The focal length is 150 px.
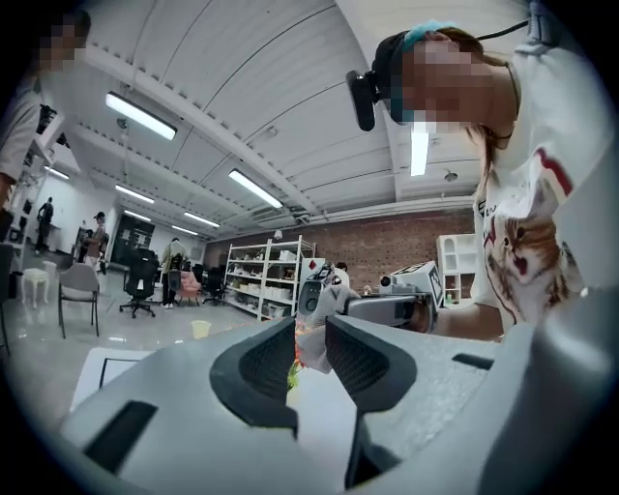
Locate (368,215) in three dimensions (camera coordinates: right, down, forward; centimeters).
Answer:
(124.5, -66.5, 305.5)

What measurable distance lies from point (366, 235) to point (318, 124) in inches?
92.10

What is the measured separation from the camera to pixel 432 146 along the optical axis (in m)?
1.481

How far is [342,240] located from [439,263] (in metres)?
2.058

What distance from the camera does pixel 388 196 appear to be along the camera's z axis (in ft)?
9.461

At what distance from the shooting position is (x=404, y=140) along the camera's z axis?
1553 millimetres

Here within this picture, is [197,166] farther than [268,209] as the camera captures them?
No

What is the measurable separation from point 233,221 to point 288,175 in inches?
129.75

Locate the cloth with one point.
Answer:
(315,352)

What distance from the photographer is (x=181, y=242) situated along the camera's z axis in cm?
463.3

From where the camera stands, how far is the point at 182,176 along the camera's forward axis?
254.7cm

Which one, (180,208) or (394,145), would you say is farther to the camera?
(180,208)

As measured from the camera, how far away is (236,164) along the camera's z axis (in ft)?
7.789

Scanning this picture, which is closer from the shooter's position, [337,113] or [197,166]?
[337,113]

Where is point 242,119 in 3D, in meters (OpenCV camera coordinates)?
(-0.922, -1.689, 1.485)

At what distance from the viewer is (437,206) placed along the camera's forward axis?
2.277m

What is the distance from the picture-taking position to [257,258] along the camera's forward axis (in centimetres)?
404.6

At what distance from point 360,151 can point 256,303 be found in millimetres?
4227
